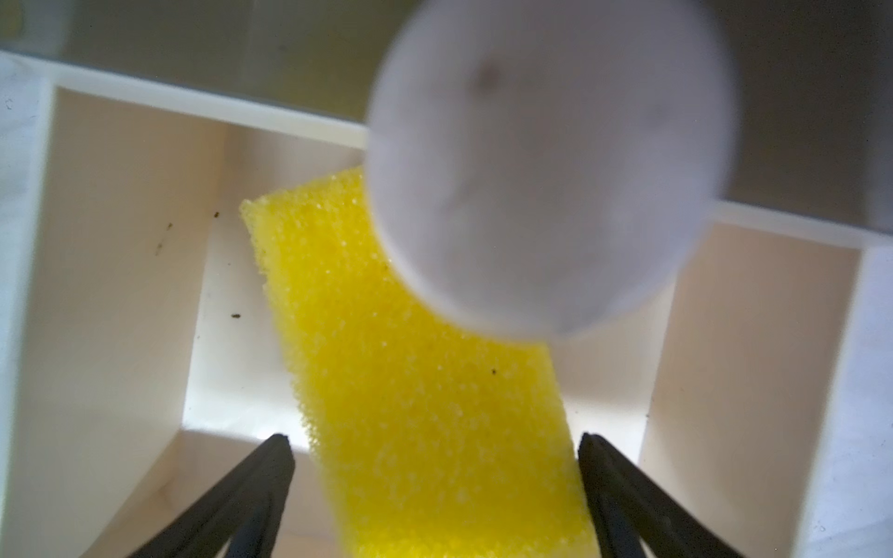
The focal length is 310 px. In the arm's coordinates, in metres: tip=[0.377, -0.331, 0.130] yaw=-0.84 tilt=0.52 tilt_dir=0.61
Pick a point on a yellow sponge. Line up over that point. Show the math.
Yellow sponge: pixel (432, 408)
Going straight down, the gripper lands at: (439, 451)
Gap right in the image ≈ -0.003 m
Gap up in the image ≈ 0.018 m
Image right, in the arm's axes = (cos(yaw), sin(yaw)) = (cos(-0.84), sin(-0.84)) = (0.667, -0.745)
Image up, in the arm's axes = (-sin(yaw), cos(yaw)) = (0.745, 0.667)
Move = gap right * image right + gap up * image up = -0.003 * (0.667, -0.745) + 0.018 * (0.745, 0.667) = (0.011, 0.014) m
Goal = tip + move = (0.377, -0.331) + (0.011, 0.014) = (0.388, -0.317) m
Length of the move = sqrt(0.011^2 + 0.014^2) = 0.018 m
Already lined up (within 0.02 m)? 0.018 < 0.02, so yes
